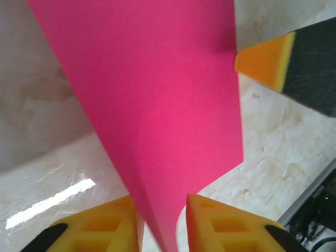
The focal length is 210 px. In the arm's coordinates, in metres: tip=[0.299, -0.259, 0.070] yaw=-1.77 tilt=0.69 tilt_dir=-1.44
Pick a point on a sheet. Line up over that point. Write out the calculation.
Sheet: at (158, 89)
Spot straight below the gripper: (113, 162)
Error right in the image: about 0.034 m
Error up in the image: about 0.047 m
Image right, in the arm's axes = (cos(yaw), sin(yaw)) = (cos(-1.77), sin(-1.77)) = (-0.198, -0.980)
Image up, in the arm's axes = (-sin(yaw), cos(yaw)) = (0.980, -0.198)
Move = error right * image right + error up * image up = 0.034 * (-0.198, -0.980) + 0.047 * (0.980, -0.198) = (0.039, -0.043) m
Target = tip + move = (0.299, -0.259) + (0.039, -0.043) = (0.338, -0.302) m
Length of the move = sqrt(0.039^2 + (-0.043)^2) = 0.058 m
Already lined up (within 0.02 m)? 0.058 >= 0.02, so no
